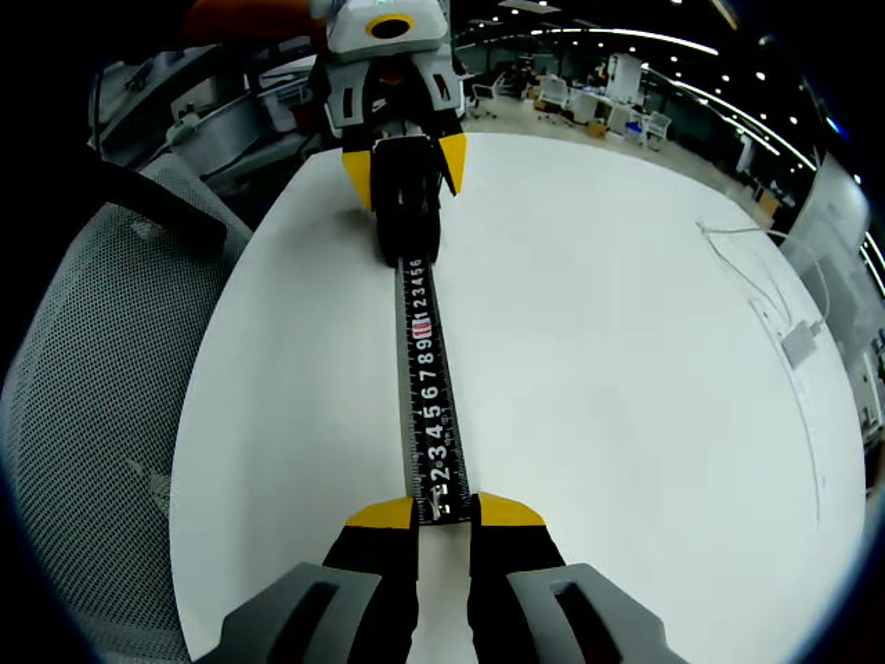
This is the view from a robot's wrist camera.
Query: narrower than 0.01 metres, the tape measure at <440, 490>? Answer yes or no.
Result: No
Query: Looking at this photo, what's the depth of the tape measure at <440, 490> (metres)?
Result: Around 0.115 metres
